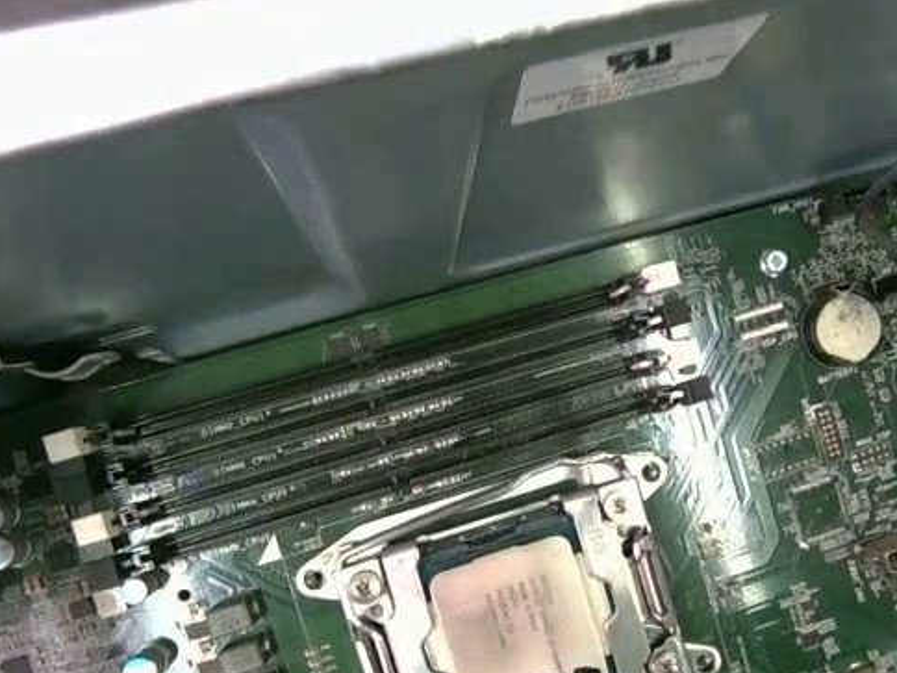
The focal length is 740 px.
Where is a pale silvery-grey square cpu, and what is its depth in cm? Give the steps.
Location: (521, 614)
Opposite edges: (434, 663), (605, 594)
Size in the image = √((605 − 434)² + (663 − 594)²) = 184 px
Physical size ≈ 4.8 cm
Distance from the camera = focal length × physical size / size in the image = 740 × 4.8 / 184 = 19.3 cm
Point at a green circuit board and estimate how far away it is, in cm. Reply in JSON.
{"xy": [810, 458], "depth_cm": 21.2}
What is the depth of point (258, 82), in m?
0.046
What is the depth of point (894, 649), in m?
0.215
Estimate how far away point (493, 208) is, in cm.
13.8
